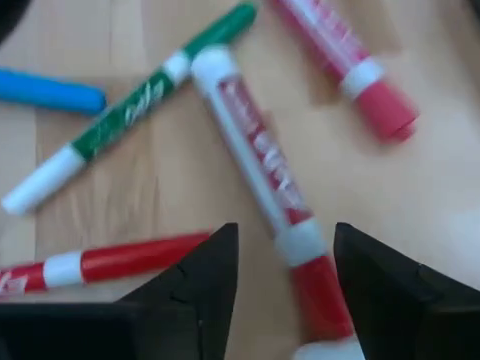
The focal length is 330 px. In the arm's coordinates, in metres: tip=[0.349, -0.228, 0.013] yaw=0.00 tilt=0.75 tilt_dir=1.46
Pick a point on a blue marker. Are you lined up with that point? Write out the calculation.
Blue marker: pixel (2, 84)
Going straight down, the gripper lands at: (285, 244)
Error right in the picture ~ -0.111 m
Error up in the picture ~ 0.060 m
Picture right, in the arm's axes = (cos(yaw), sin(yaw)) = (cos(0.00), sin(0.00)) = (1.000, 0.000)
Picture up, in the arm's axes = (-sin(yaw), cos(yaw)) = (0.000, 1.000)
Move = error right * picture right + error up * picture up = -0.111 * (1.000, 0.000) + 0.060 * (0.000, 1.000) = (-0.111, 0.060) m
Goal = tip + move = (0.349, -0.228) + (-0.111, 0.060) = (0.238, -0.168) m
Distance to move = sqrt((-0.111)**2 + 0.060**2) = 0.126 m
Lined up (within 0.02 m)? 0.126 >= 0.02, so no
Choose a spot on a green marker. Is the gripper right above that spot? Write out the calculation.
Green marker: pixel (118, 119)
Going straight down, the gripper lands at: (285, 244)
Error right in the picture ~ -0.066 m
Error up in the picture ~ 0.049 m
Picture right, in the arm's axes = (cos(yaw), sin(yaw)) = (cos(0.00), sin(0.00)) = (1.000, 0.000)
Picture up, in the arm's axes = (-sin(yaw), cos(yaw)) = (0.000, 1.000)
Move = error right * picture right + error up * picture up = -0.066 * (1.000, 0.000) + 0.049 * (0.000, 1.000) = (-0.066, 0.049) m
Goal = tip + move = (0.349, -0.228) + (-0.066, 0.049) = (0.283, -0.179) m
Distance to move = sqrt((-0.066)**2 + 0.049**2) = 0.082 m
Lined up (within 0.02 m)? 0.082 >= 0.02, so no
